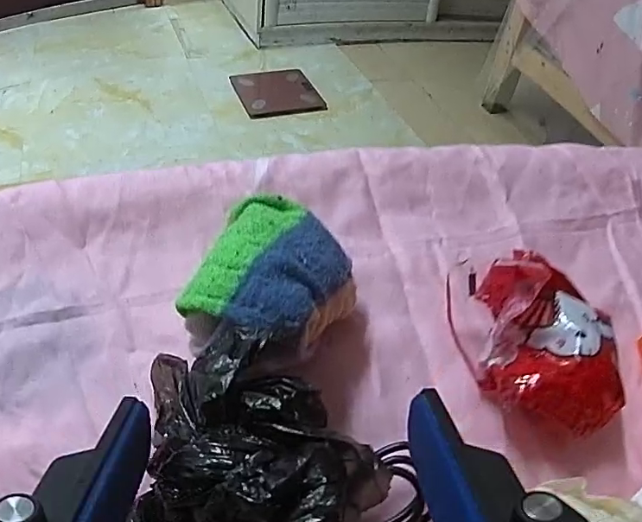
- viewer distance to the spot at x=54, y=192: 200 millimetres.
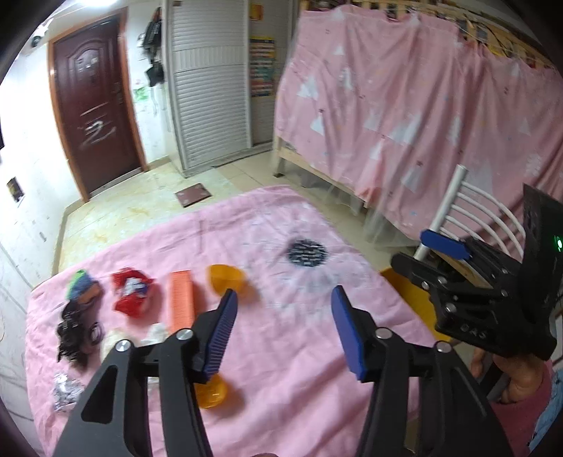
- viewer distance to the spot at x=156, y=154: 2039 millimetres.
